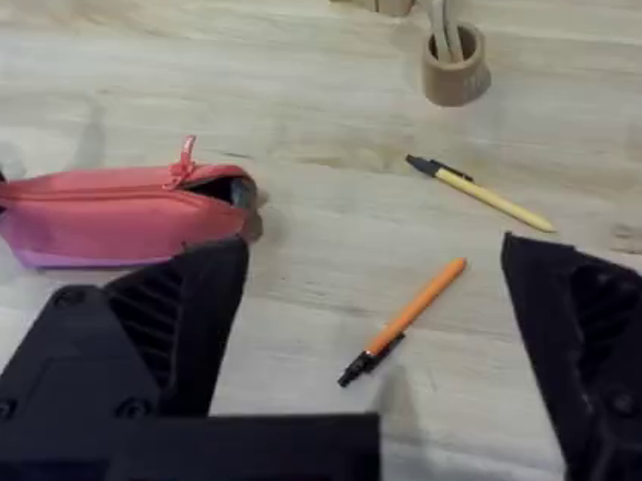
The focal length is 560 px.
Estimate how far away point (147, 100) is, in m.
0.59
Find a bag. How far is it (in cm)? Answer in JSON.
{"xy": [120, 215], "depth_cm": 44.4}
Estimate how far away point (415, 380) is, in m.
0.44
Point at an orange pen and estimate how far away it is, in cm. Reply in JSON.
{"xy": [403, 320], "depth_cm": 45.6}
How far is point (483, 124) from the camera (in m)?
0.54
